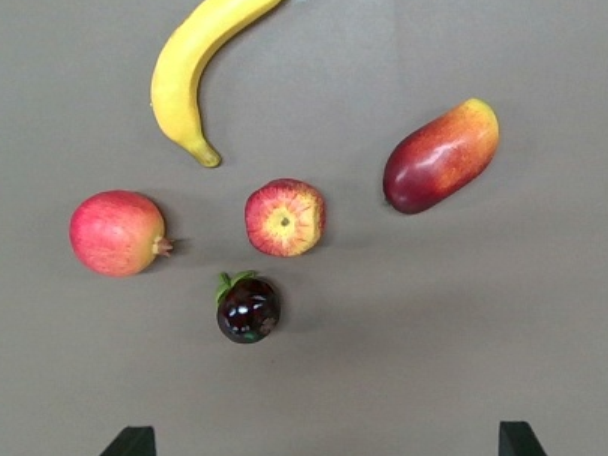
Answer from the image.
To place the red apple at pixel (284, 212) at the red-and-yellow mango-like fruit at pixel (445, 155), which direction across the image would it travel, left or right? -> right
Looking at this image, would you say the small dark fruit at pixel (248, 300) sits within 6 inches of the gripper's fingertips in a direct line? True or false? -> false
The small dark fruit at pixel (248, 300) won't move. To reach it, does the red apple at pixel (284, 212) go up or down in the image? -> down
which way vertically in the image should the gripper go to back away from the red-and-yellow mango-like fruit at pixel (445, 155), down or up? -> down
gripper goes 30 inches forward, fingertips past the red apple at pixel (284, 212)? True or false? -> true
